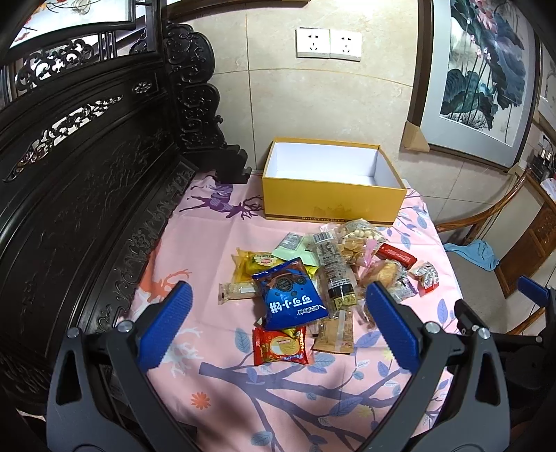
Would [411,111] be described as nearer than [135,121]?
No

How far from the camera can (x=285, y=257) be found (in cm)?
39.6

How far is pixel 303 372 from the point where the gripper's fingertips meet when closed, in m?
0.252

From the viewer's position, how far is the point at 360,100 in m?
0.508

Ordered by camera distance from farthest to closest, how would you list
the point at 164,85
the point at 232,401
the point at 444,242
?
the point at 444,242, the point at 164,85, the point at 232,401

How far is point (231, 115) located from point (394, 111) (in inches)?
19.34

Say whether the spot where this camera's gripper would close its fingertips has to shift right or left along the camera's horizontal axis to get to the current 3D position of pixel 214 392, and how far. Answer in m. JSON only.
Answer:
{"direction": "left", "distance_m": 0.099}

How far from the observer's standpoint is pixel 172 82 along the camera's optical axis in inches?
16.42

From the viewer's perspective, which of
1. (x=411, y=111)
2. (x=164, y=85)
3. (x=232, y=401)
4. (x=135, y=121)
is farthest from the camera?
(x=411, y=111)

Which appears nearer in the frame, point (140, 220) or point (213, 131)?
point (140, 220)

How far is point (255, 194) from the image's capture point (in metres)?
0.599

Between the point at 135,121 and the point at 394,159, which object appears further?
the point at 394,159

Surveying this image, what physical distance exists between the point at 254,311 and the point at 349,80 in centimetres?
60.6

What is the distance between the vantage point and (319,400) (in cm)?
23.8

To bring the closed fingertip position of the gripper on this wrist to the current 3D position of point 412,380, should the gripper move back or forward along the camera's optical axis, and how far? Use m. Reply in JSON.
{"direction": "back", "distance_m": 0.089}

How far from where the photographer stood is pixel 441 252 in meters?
0.419

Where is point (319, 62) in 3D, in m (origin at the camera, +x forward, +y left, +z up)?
(0.444, -0.109, 0.421)

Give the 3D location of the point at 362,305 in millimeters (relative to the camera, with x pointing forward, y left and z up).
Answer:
(353, -156, -155)

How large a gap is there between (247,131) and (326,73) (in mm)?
290

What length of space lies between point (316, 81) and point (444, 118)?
419mm

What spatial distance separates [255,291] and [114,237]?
0.285 metres

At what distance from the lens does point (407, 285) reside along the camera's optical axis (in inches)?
14.33

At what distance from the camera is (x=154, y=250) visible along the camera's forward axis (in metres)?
0.445

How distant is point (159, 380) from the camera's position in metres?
0.244

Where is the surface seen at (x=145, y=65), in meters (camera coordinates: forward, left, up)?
(0.317, 0.302, 0.356)

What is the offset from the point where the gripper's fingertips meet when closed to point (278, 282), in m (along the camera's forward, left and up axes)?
(0.211, 0.000, -0.065)

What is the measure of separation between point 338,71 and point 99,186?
0.612 metres
